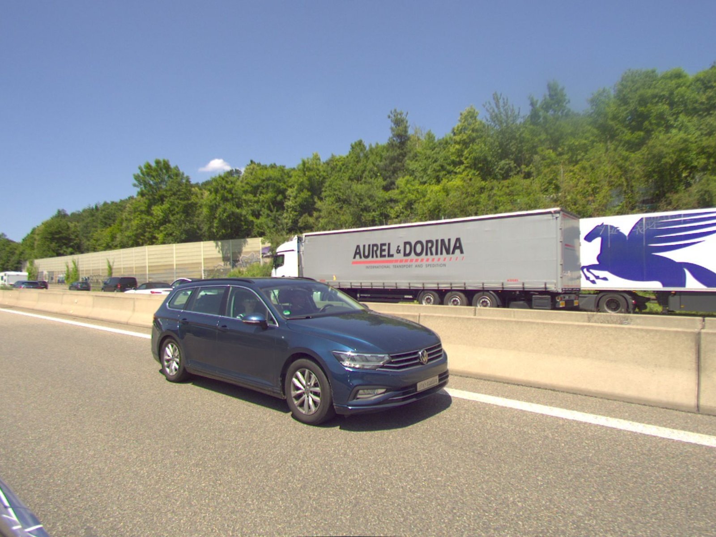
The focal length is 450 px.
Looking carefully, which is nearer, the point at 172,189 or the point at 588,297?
the point at 588,297

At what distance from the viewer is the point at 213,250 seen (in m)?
57.2

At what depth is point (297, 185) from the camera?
2173 inches

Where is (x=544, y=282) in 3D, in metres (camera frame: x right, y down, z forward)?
(6.78, 0.49, 16.36)

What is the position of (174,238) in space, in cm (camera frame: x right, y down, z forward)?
(-2488, -397, 6018)

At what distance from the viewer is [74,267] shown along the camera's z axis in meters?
76.4

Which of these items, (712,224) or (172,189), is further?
(172,189)

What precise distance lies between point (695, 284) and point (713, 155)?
58.6 feet

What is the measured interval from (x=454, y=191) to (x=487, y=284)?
24.6 meters

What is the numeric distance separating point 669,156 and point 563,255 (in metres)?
19.6

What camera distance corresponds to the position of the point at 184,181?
60.9 meters

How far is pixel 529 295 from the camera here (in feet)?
55.1

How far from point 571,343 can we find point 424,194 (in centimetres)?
3822

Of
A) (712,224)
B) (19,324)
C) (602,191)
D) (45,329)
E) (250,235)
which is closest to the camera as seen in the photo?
(45,329)

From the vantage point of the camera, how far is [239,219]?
55.9 m

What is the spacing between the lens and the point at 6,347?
371 inches

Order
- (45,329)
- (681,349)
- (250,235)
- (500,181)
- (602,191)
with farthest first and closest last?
(250,235)
(500,181)
(602,191)
(45,329)
(681,349)

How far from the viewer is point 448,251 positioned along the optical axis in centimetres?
1895

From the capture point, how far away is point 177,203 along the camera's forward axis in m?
59.7

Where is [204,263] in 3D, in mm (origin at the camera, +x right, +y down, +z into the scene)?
(-19805, -660, 57374)

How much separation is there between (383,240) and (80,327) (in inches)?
501

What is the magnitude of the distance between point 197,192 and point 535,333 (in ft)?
252

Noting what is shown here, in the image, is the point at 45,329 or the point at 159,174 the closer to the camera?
the point at 45,329
